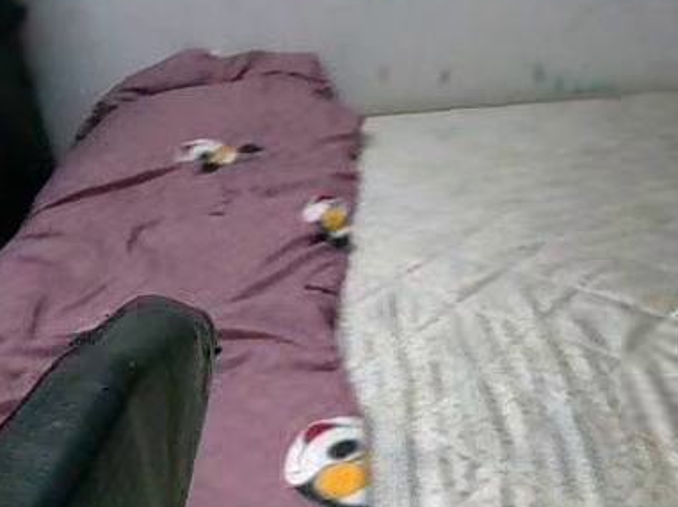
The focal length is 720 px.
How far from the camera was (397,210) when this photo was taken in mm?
1006

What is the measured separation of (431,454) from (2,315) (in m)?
0.514

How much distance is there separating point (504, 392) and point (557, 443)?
0.077 metres

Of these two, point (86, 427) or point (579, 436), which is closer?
point (86, 427)

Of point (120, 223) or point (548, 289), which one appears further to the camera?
point (120, 223)

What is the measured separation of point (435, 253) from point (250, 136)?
461mm

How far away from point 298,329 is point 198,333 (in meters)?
0.614

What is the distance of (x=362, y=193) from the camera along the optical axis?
1.078m

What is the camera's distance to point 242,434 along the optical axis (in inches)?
23.30

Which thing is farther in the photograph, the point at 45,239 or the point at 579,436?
the point at 45,239

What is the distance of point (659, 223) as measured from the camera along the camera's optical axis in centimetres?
88.9

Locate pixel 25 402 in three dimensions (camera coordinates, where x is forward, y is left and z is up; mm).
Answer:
(70, 29, -14)

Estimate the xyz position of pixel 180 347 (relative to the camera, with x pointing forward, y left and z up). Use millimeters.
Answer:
(88, 19, -11)

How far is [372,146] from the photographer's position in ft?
4.118

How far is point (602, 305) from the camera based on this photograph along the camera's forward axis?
0.739 m

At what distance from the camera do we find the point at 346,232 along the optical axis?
3.040 ft

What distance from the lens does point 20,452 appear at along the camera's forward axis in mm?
63

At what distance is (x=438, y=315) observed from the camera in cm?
75.8

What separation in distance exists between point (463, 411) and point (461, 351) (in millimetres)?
89

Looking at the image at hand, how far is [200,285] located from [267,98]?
543 mm

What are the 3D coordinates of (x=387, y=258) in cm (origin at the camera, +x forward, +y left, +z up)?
(88.5, -5.9, -0.7)

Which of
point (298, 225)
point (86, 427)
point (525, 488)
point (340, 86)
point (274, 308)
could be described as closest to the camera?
point (86, 427)

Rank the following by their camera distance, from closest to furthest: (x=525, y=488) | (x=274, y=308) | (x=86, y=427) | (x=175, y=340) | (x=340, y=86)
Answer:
1. (x=86, y=427)
2. (x=175, y=340)
3. (x=525, y=488)
4. (x=274, y=308)
5. (x=340, y=86)
